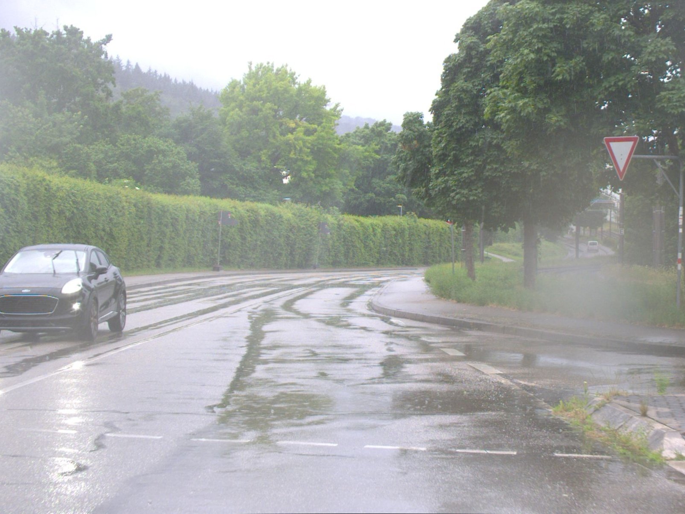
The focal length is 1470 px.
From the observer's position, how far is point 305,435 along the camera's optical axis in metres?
11.6

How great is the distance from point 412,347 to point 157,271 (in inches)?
1804

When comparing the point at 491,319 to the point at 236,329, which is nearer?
the point at 236,329

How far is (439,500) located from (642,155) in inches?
668

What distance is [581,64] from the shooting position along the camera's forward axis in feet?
85.0

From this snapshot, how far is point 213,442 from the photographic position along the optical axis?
11454 millimetres

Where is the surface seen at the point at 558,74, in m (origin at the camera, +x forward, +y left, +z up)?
(26.33, -3.88, 3.26)

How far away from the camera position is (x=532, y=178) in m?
36.7

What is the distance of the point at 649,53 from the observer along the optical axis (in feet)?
84.5

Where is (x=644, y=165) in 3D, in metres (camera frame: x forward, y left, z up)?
(24.58, -5.07, 1.53)

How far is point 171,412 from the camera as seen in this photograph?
13.0 metres

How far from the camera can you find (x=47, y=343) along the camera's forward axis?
2269 centimetres

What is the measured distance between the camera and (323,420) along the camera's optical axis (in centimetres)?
1286

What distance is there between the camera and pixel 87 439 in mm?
11352

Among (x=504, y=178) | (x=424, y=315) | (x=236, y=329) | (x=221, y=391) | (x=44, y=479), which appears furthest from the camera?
(x=504, y=178)

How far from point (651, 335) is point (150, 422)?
13.5m

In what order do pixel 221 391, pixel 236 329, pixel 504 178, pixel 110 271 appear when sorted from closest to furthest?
pixel 221 391 < pixel 110 271 < pixel 236 329 < pixel 504 178

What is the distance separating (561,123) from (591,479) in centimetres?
1699

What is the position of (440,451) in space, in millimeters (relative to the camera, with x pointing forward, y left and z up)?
(10917, -732, -1436)

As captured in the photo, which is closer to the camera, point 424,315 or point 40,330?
point 40,330

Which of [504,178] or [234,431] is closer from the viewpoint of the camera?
[234,431]

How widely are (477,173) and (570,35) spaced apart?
10.7 m

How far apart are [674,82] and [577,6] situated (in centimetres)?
223
